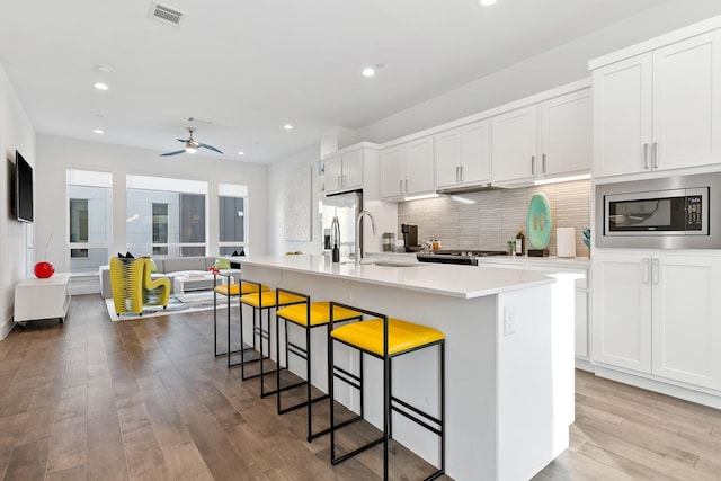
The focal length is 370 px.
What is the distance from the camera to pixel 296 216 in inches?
324

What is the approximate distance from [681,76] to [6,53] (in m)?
5.94

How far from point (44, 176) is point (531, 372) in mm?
8680

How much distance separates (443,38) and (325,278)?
2505 mm

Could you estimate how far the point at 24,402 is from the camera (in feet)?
8.16

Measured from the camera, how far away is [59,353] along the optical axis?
3.55 metres

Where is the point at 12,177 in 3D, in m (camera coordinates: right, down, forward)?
(-4.43, -0.80, 4.67)

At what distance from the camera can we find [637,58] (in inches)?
104

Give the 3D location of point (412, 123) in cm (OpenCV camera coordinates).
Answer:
(74, -166, 520)

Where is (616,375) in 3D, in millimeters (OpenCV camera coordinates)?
(1966, 1037, 2809)

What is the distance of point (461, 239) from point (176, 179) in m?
6.81

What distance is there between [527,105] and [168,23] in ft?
10.9

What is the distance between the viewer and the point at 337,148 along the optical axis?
6.11 m

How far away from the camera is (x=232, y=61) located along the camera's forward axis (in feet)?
12.7

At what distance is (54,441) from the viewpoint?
2027 millimetres

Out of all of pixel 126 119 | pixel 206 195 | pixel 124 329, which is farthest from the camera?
pixel 206 195

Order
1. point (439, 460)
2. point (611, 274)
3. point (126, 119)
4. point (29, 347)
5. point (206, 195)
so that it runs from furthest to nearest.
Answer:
point (206, 195) → point (126, 119) → point (29, 347) → point (611, 274) → point (439, 460)

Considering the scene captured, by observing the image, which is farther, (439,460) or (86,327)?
(86,327)

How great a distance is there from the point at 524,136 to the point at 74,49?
4485 mm

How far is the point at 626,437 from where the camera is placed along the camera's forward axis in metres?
2.02

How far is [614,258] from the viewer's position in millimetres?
2773

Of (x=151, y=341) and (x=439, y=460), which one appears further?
(x=151, y=341)

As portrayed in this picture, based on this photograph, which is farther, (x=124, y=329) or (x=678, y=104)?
(x=124, y=329)
